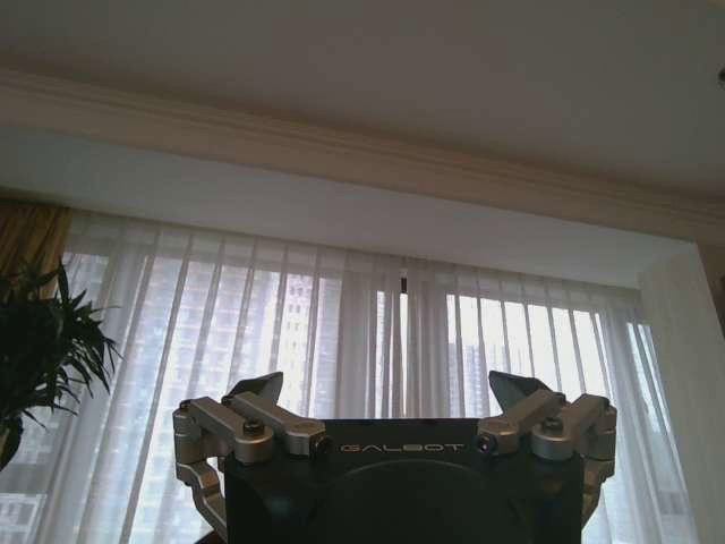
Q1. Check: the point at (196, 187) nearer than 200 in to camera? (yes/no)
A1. yes

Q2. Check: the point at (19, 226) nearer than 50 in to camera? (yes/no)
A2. no

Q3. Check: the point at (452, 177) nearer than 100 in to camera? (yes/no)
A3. yes

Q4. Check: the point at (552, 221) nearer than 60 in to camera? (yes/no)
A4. no

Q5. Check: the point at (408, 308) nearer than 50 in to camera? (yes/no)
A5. no

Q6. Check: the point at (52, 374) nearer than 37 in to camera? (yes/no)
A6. no

